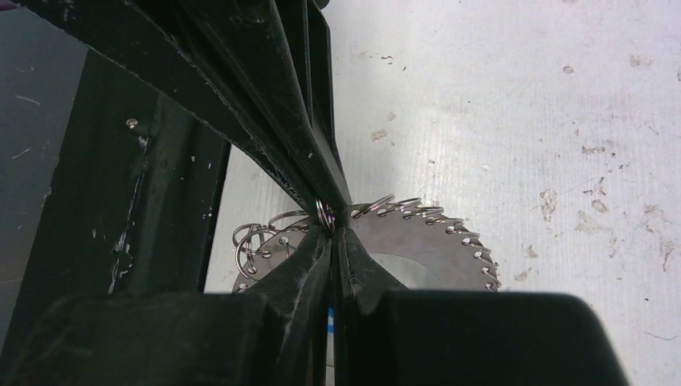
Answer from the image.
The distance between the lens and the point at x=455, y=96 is 25.3 cm.
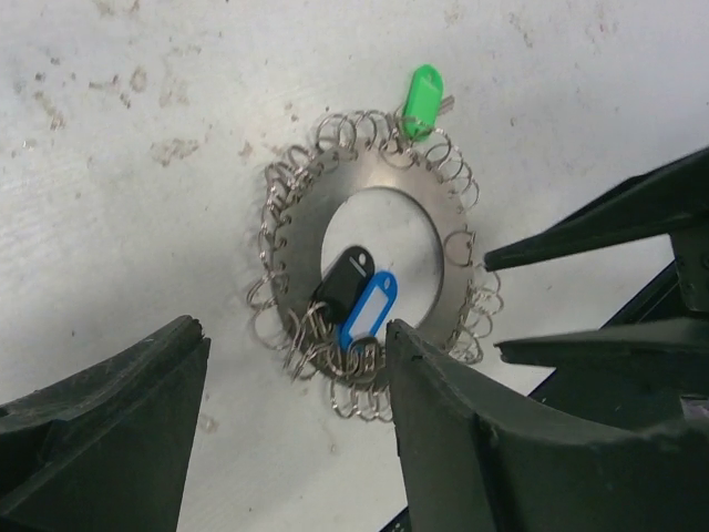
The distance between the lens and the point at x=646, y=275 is 44.2 cm.
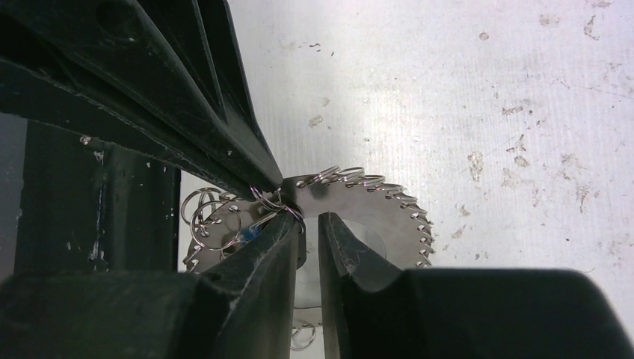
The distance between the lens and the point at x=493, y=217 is 23.2 cm.
